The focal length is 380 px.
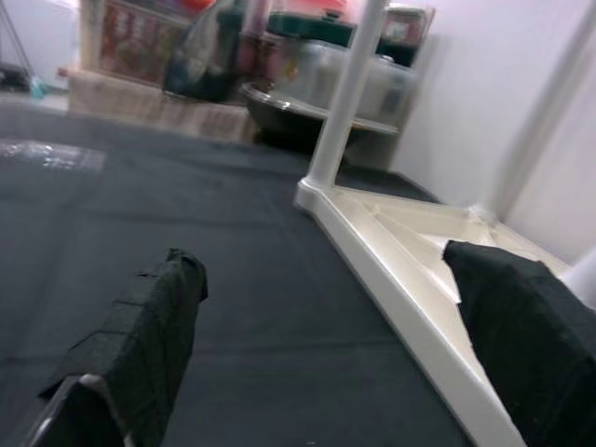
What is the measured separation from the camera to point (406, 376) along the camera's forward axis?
0.32 metres

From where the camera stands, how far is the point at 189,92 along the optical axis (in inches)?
39.61

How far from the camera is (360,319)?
1.203 feet

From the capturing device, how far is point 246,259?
40.2 centimetres

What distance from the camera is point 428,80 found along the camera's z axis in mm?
916

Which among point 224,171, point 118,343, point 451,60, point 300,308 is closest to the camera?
point 118,343

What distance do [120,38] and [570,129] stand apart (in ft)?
3.30

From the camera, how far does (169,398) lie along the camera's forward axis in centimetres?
7.8

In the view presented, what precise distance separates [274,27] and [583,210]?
2.834 feet

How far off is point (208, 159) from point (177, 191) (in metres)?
0.16

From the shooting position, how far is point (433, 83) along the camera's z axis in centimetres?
90.3

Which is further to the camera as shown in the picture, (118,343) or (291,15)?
(291,15)

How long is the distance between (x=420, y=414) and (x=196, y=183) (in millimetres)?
404

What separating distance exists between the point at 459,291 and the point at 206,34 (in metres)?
1.06

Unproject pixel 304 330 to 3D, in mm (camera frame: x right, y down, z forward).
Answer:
(1, 91, 330)

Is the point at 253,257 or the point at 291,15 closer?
the point at 253,257

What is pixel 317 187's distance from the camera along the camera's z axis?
55.2 centimetres

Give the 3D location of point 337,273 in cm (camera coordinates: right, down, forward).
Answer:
(4.0, 5.3, 43.0)

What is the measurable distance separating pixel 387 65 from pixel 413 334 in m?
0.65

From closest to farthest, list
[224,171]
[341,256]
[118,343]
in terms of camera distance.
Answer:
[118,343] → [341,256] → [224,171]

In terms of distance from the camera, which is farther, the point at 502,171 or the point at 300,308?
the point at 502,171

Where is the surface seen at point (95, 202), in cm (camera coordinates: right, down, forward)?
(-22.8, -2.6, 41.3)

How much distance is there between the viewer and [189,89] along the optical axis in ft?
3.29
